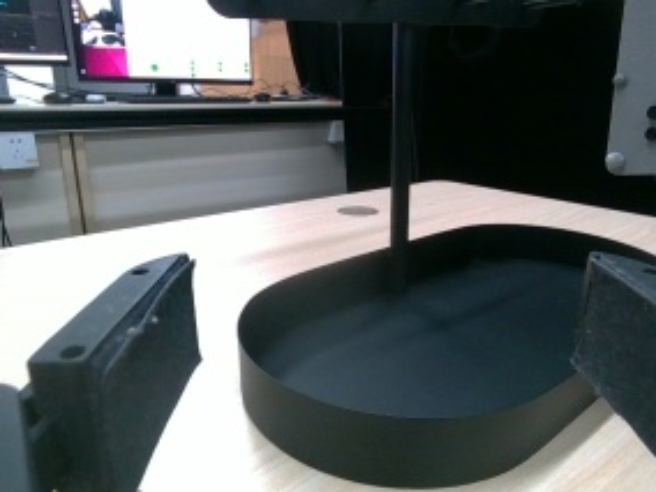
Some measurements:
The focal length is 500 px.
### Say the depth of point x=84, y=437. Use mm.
64mm.

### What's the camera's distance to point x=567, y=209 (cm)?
59.5cm.

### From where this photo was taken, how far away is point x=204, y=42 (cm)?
177.3cm.

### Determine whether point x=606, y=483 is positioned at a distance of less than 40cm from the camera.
Yes.

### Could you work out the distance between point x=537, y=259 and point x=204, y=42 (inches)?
65.6in.

